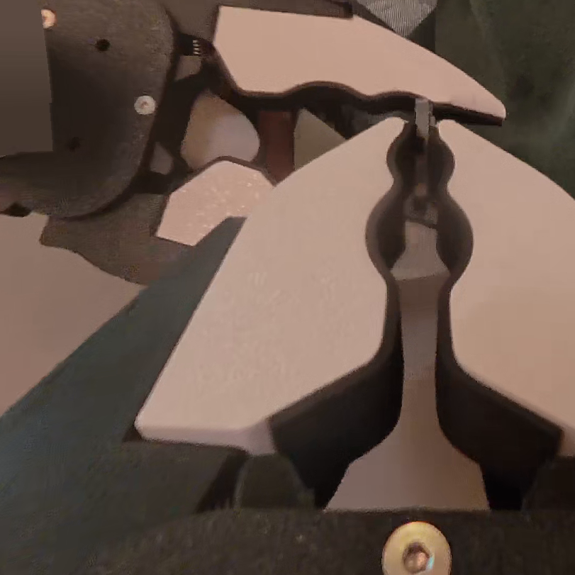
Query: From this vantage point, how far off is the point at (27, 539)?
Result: approximately 2.6 inches
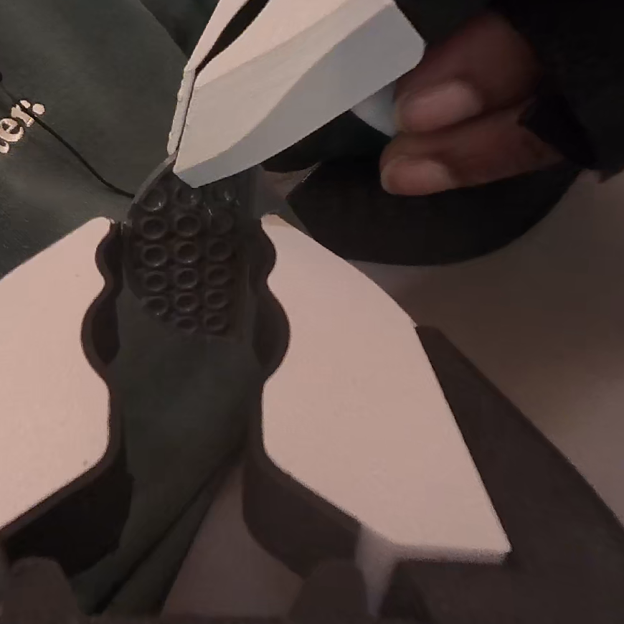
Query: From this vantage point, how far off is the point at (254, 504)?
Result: approximately 3.0 inches
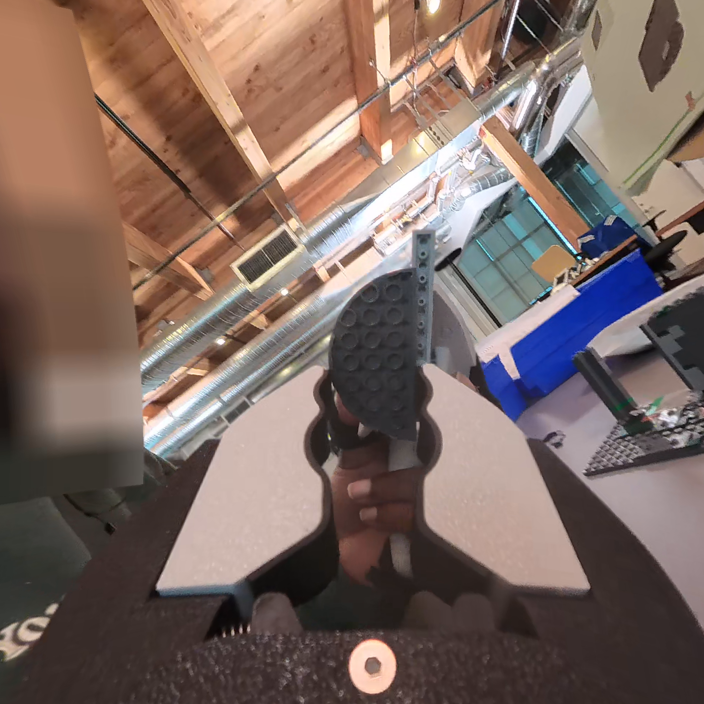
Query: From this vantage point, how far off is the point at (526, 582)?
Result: approximately 2.3 inches
